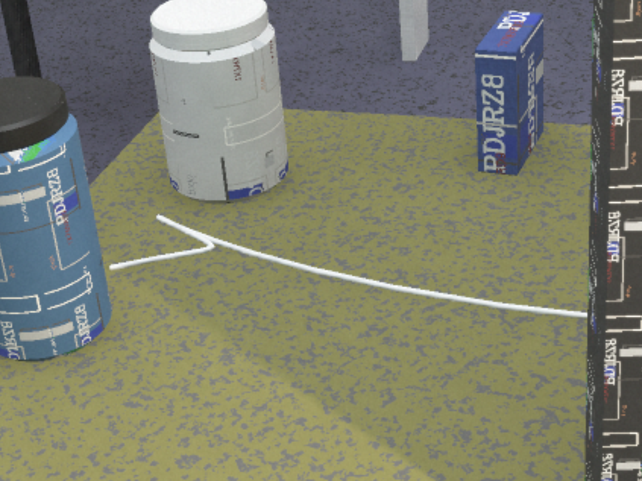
Any idea how far the box at (509,91) is from the jar at (219,96) in meters? Roughly is fine. Use a full sentence. Answer: The segment joining the box at (509,91) and the jar at (219,96) has a length of 0.19 m.
I want the one farther from the camera, the jar at (219,96) or point (325,413). Use a full sentence. Answer: Between point (325,413) and the jar at (219,96), the one that lies farther from the camera is the jar at (219,96).
hey which is further back, point (163,85) or point (588,377)
Use a full sentence. Answer: Between point (588,377) and point (163,85), the one that lies farther from the camera is point (163,85).
Is the box at (509,91) more remote from the camera than point (450,72)? Answer: No
Measure how far point (217,117) and point (78,102) are from each other. Report lengths in meters. Roughly is fine. Tell me briefly. Answer: distance from point (217,117) to point (78,102) is roughly 2.13 m
farther from camera: point (280,158) or point (78,102)? Use a full sentence. Answer: Between point (280,158) and point (78,102), the one lying at greater depth is point (78,102).
